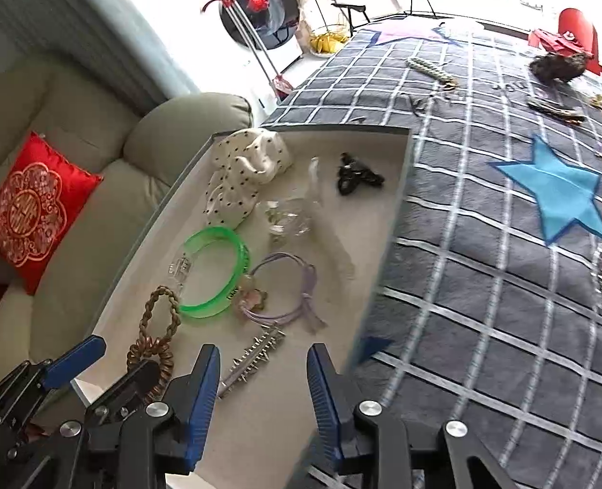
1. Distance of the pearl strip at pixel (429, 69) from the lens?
0.308 metres
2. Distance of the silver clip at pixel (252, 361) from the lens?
0.178 metres
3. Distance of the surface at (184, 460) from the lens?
0.053 metres
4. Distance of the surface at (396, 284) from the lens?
0.183 metres
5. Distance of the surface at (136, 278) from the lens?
0.242 metres
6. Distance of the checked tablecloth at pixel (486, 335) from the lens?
0.146 metres
